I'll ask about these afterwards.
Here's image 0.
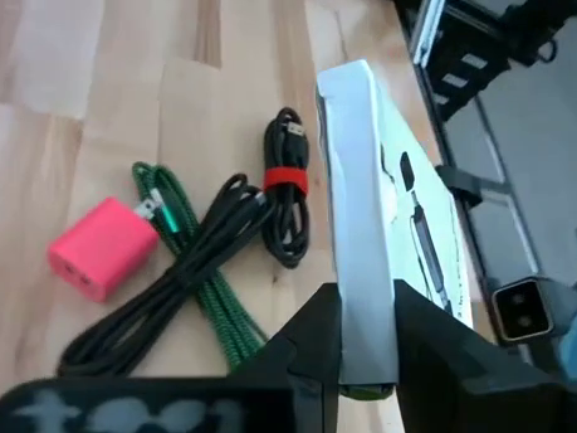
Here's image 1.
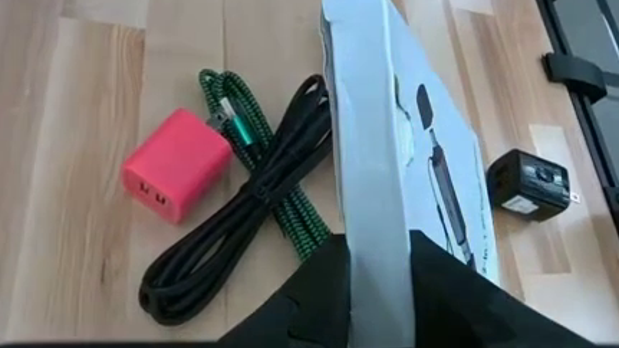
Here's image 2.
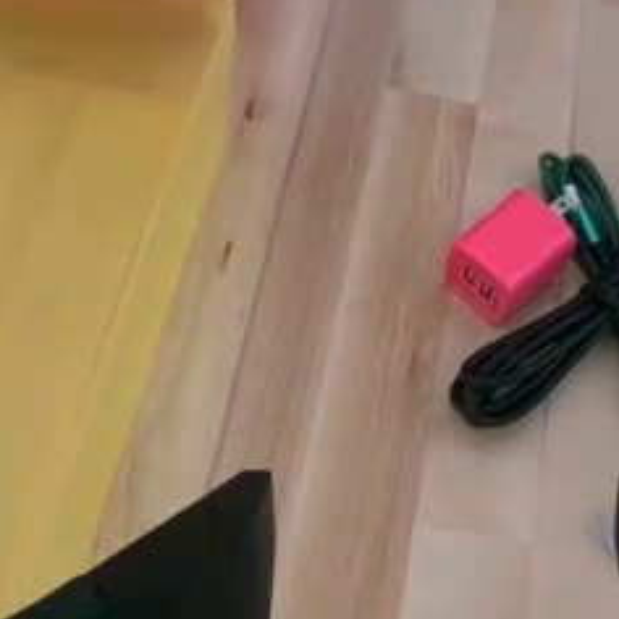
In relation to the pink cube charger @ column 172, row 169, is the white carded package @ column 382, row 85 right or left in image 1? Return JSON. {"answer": "right"}
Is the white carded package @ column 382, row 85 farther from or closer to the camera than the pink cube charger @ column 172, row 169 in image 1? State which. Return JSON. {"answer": "closer"}
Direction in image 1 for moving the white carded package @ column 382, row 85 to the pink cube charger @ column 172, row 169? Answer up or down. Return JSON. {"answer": "down"}
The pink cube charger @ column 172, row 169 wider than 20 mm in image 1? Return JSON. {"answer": true}
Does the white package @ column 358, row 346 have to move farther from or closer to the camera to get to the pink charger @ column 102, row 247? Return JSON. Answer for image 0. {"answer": "farther"}
